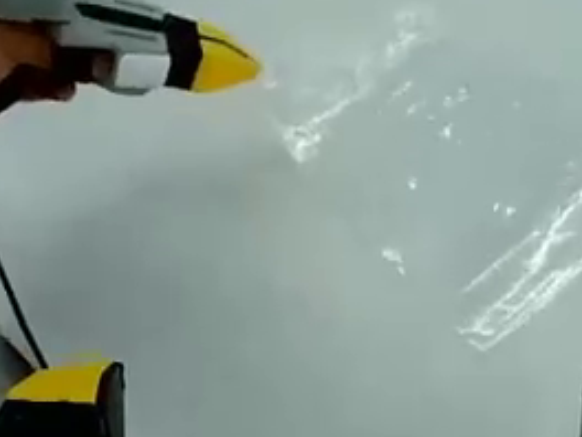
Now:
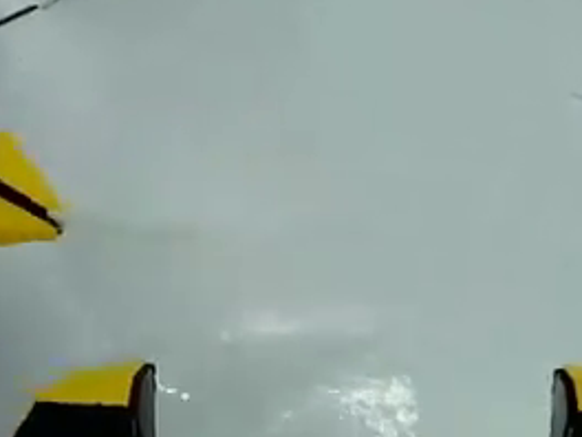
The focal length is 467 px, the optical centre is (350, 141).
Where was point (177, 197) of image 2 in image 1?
[190, 106]
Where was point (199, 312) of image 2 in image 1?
[247, 155]
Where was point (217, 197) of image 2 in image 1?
[223, 93]
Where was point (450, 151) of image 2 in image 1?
[387, 11]
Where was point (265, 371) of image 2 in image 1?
[317, 163]
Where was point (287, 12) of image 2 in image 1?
out of view
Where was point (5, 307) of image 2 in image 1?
[73, 236]
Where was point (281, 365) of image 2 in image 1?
[327, 155]
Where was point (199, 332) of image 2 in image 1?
[253, 164]
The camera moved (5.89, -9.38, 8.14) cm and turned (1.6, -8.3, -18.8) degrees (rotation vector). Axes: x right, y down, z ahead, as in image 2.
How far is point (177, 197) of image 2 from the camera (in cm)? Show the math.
Same point in image 1: (190, 106)
Lens distortion: too large to triangulate
Depth ≈ 32.1 cm
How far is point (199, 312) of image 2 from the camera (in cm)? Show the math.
Same point in image 1: (247, 155)
Lens distortion: too large to triangulate
Depth ≈ 24.1 cm
